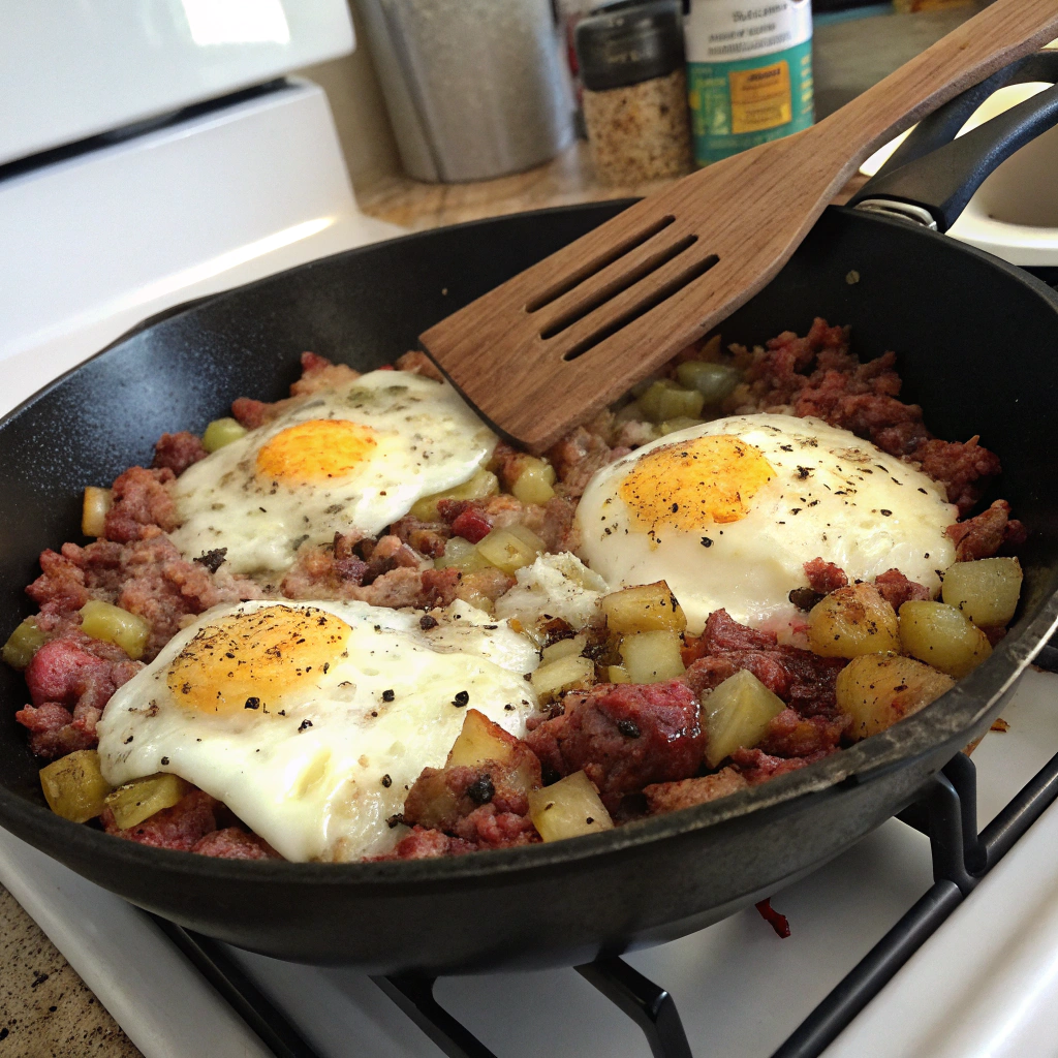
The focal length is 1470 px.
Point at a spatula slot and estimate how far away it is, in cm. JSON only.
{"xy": [618, 285], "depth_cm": 42.4}
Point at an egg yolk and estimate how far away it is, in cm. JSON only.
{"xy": [255, 659], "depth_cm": 33.8}
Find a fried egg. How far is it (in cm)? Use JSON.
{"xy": [314, 713], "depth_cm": 33.0}
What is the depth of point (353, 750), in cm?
32.3
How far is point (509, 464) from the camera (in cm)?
42.4
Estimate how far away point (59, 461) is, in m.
0.420
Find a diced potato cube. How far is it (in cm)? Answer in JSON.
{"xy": [885, 690], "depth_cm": 30.8}
